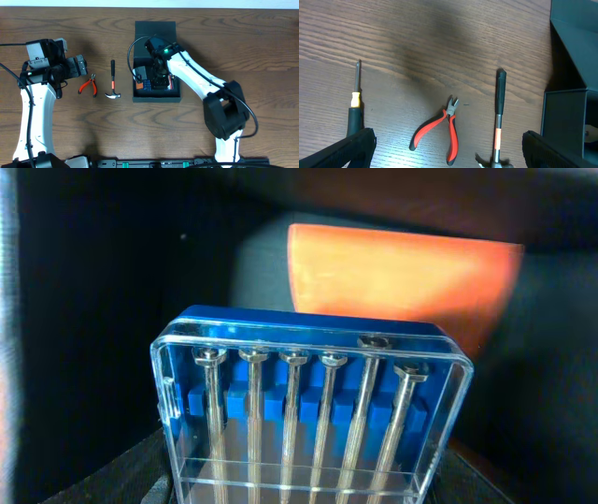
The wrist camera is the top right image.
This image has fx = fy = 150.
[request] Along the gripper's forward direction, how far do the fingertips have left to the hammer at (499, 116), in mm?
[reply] 149
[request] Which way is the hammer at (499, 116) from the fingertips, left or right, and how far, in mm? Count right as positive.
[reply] 90
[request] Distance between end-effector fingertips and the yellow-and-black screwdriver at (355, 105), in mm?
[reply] 195
